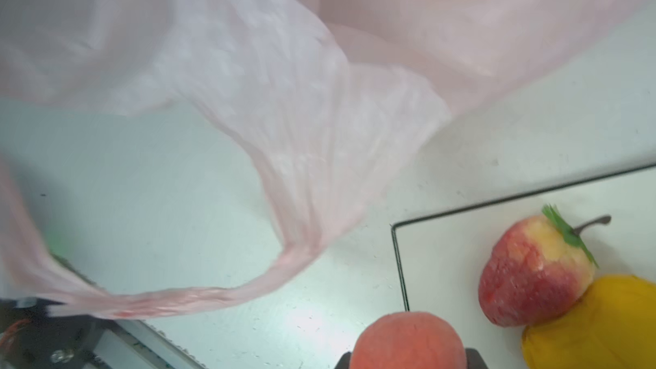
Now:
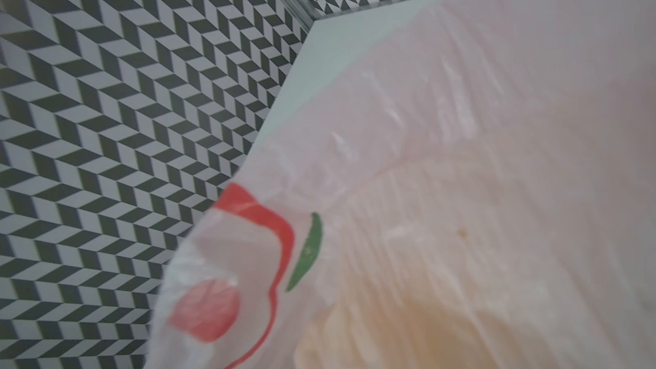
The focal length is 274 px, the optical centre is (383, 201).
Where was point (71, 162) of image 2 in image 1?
out of view
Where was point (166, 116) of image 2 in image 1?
out of view
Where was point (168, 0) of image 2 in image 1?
out of view
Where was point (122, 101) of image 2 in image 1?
out of view
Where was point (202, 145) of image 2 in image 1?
out of view
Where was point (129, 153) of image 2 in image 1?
out of view
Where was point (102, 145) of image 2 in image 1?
out of view
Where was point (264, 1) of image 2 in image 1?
out of view
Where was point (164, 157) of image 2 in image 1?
out of view
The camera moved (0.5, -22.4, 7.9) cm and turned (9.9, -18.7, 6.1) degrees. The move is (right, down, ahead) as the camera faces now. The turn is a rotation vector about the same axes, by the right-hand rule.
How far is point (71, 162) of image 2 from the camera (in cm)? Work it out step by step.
Match in image 1: out of view, so can't triangulate
Depth by eye ≈ 36.2 cm
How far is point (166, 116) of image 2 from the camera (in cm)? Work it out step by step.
Match in image 1: out of view, so can't triangulate
Depth by eye ≈ 42.7 cm
